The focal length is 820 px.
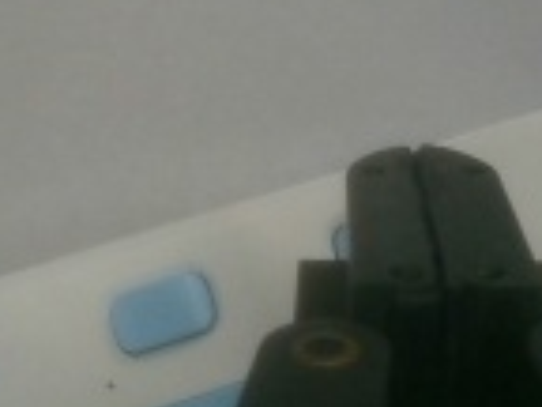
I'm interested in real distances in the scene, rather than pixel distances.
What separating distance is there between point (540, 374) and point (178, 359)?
91mm

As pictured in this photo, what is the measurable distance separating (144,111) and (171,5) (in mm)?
27

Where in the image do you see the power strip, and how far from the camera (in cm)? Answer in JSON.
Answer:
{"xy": [35, 318], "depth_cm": 15.2}

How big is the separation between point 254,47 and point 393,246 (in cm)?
11.4

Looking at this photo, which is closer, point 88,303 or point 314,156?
point 88,303

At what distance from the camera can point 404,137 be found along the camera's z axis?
18.8 centimetres

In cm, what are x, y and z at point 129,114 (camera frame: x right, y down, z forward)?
(-3.2, -2.1, 19.0)

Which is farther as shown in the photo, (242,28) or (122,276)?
(242,28)

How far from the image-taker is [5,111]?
0.628 ft

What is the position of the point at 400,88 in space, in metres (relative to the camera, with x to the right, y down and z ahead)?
(0.031, -0.027, 0.190)

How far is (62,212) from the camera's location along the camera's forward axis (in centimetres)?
18.6

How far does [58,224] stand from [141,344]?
4.9 centimetres

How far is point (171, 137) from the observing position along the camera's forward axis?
18.9 centimetres

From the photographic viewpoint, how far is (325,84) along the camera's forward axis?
191 millimetres

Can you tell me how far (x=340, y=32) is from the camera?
193mm

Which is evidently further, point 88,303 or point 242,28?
point 242,28

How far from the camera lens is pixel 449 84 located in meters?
0.190

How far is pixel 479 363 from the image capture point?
0.266ft
